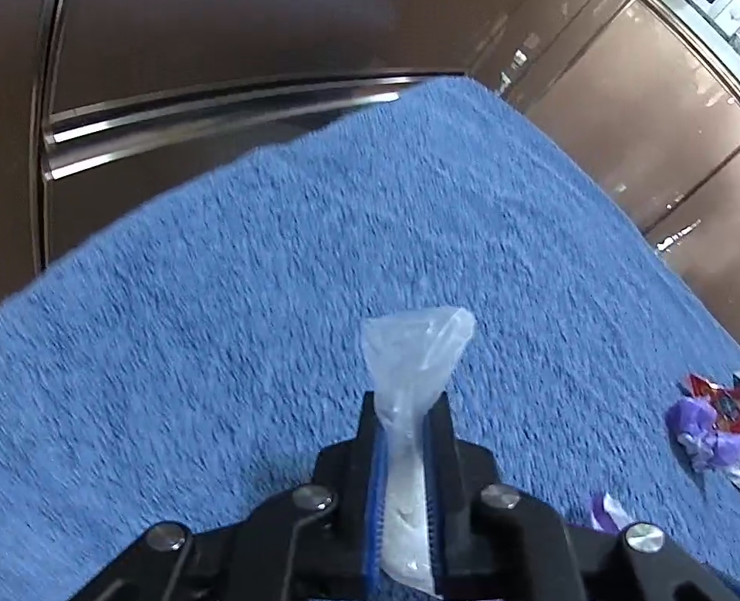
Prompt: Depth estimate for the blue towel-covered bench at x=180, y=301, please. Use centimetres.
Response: approximately 16.3 centimetres

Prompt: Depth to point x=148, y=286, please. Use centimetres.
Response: approximately 15.8 centimetres

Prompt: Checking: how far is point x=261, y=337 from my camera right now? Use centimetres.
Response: approximately 17.4 centimetres

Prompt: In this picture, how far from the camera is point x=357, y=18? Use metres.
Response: approximately 0.348 metres

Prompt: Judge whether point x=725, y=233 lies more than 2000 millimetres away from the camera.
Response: no

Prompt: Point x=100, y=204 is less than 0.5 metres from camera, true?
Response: yes

